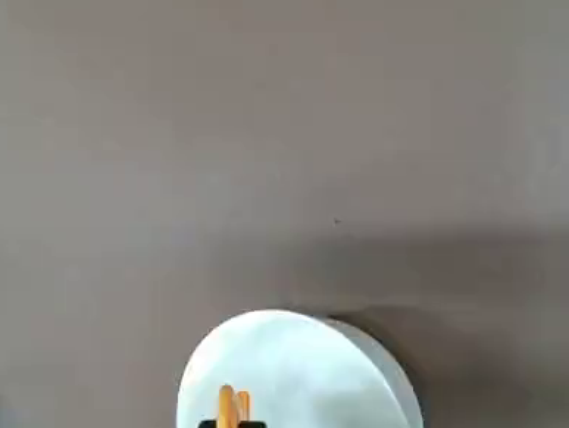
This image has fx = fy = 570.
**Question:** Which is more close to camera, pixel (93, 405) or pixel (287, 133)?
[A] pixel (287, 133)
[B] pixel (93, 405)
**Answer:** A

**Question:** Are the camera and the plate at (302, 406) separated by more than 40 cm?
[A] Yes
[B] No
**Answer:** B

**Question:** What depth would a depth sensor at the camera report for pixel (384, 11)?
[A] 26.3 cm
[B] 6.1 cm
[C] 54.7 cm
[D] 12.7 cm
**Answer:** A

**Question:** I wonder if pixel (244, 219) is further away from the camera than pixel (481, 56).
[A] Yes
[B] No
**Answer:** A

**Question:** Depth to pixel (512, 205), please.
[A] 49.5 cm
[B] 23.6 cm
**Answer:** B

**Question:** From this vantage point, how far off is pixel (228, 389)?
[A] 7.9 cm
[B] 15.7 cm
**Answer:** B

